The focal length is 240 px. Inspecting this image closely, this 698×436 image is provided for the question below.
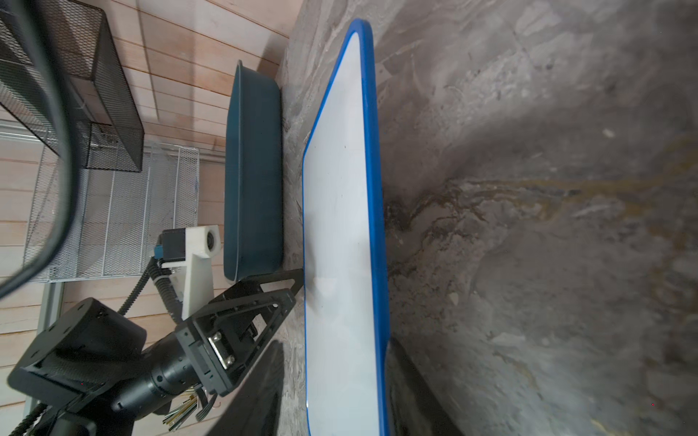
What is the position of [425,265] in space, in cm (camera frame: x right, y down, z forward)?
(5.4, 2.8, 14.6)

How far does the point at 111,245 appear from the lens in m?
0.610

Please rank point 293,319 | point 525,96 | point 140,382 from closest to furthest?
point 525,96 < point 140,382 < point 293,319

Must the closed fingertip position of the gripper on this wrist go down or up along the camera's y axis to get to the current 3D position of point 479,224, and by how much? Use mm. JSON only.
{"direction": "up", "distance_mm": 46}

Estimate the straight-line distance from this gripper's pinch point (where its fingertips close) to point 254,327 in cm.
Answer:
17.4

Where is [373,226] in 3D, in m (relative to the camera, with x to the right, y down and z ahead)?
(0.016, 0.004, 0.099)

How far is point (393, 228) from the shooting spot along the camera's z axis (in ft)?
0.563

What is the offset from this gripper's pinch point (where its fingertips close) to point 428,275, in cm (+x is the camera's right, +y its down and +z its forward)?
(5.5, -1.7, 4.9)

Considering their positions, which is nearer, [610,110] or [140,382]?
[610,110]

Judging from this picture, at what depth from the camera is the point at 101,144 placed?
0.567 m

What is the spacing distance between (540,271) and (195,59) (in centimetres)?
59.0

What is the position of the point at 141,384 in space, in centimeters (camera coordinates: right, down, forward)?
(-17.9, 14.7, 22.5)

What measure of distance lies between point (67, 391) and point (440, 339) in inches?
11.33

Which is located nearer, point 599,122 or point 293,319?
point 599,122

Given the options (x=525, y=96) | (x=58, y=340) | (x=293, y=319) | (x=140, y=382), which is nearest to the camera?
(x=525, y=96)

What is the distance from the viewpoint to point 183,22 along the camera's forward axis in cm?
40.2

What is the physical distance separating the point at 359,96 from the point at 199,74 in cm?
52.5

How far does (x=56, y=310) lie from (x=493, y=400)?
34.35 inches

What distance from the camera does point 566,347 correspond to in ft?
0.291

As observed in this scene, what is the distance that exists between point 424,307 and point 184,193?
2.460ft

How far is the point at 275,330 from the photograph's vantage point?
0.737 feet

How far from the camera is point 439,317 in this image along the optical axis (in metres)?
0.137

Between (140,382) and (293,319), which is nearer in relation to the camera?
(140,382)

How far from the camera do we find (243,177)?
378 mm

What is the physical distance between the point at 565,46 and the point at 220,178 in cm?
84.4

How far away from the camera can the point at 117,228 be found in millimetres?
621

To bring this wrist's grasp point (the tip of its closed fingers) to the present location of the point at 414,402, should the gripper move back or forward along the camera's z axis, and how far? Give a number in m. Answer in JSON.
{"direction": "back", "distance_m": 0.031}
